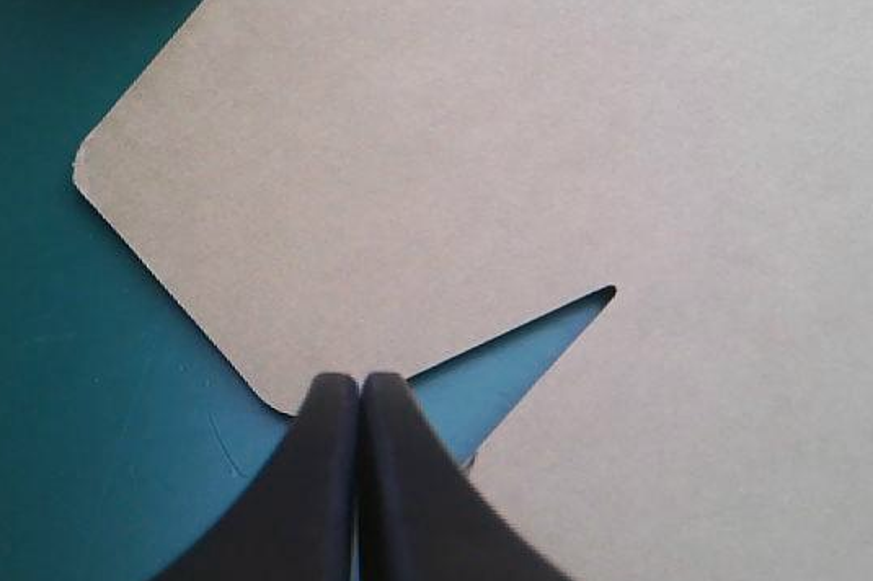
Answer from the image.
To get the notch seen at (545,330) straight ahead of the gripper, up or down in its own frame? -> Down.
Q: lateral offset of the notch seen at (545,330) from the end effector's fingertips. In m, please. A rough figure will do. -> 0.06 m to the right.
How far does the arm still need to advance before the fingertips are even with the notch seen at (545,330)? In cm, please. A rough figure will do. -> Roughly 11 cm.
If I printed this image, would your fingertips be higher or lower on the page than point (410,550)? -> Higher.
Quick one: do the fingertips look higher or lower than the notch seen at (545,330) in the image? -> Lower.
